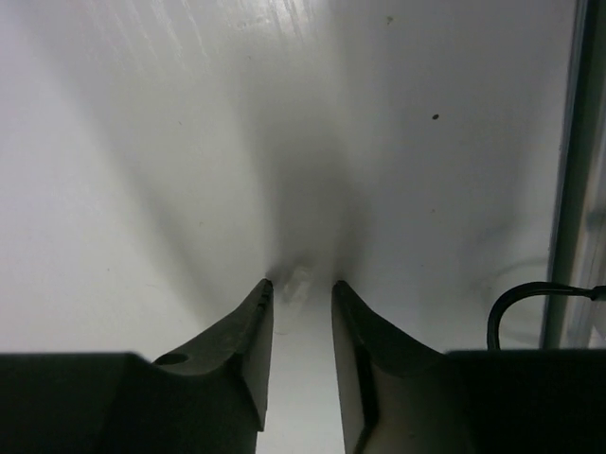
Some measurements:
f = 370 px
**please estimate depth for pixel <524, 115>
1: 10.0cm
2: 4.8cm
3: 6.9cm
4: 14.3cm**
1

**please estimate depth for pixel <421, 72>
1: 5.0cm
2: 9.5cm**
2

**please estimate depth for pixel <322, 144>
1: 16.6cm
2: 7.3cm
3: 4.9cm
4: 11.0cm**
4

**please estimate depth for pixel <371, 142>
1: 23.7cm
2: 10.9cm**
2

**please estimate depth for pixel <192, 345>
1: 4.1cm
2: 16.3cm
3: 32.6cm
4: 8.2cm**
4

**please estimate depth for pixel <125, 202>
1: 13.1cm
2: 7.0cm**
1

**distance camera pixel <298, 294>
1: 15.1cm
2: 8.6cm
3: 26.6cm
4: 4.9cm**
1

